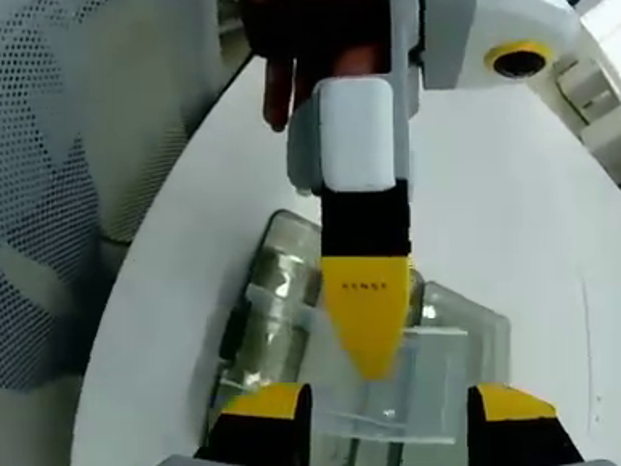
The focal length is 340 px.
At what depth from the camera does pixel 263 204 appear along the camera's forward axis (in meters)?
0.258

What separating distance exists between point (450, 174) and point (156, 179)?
1.003 feet

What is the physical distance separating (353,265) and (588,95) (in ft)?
16.283

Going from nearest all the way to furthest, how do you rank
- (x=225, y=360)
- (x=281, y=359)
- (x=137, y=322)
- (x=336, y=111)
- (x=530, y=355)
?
1. (x=336, y=111)
2. (x=225, y=360)
3. (x=137, y=322)
4. (x=281, y=359)
5. (x=530, y=355)

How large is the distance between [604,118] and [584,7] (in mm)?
1790

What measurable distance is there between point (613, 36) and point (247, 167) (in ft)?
17.358

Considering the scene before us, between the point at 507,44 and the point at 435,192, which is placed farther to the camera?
the point at 435,192

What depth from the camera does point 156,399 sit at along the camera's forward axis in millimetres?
178

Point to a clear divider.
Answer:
(411,397)

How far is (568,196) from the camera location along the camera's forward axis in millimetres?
502

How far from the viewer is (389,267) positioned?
95mm

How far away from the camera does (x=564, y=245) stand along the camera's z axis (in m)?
0.425

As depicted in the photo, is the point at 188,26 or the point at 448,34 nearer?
the point at 448,34

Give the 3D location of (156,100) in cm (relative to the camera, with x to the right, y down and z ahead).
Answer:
(-12.2, -9.7, 22.6)

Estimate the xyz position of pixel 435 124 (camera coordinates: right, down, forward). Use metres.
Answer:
(0.152, -0.138, 0.391)

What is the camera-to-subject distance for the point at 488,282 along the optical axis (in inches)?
12.63

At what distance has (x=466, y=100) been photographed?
17.84 inches

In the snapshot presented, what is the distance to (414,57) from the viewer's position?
0.122m
